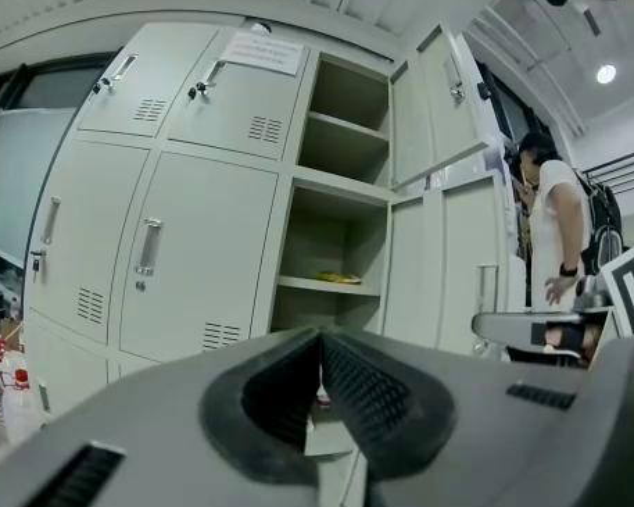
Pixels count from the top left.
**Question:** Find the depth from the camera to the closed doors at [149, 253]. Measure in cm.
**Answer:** Close to 34.6 centimetres.

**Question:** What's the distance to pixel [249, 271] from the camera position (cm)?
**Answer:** Approximately 39.5 centimetres.

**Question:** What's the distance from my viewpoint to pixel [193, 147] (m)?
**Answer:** Roughly 0.375 metres from the viewpoint.

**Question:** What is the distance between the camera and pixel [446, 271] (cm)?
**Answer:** Pixel [446, 271] sits about 34.7 centimetres away.

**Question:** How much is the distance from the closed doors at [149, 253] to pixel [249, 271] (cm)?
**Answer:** Somewhere around 20.2 centimetres.

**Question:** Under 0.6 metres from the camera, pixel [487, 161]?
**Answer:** Nope.

